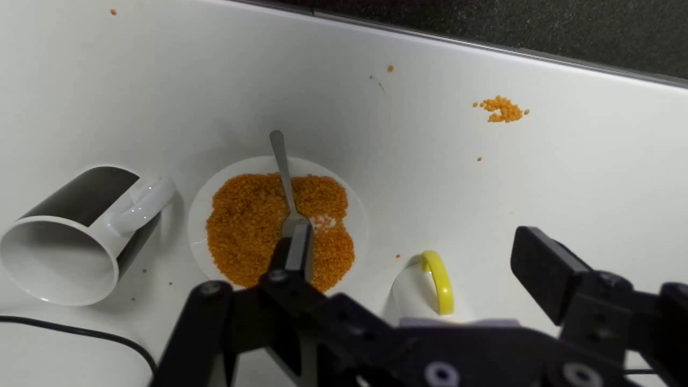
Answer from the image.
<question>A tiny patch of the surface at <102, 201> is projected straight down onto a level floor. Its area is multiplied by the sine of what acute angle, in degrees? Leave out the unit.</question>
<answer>0</answer>
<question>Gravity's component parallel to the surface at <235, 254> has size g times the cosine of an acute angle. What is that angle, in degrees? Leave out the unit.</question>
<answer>84</answer>
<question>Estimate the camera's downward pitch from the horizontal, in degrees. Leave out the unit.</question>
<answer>62</answer>
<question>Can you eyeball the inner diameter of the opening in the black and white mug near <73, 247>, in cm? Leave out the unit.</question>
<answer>8.0</answer>
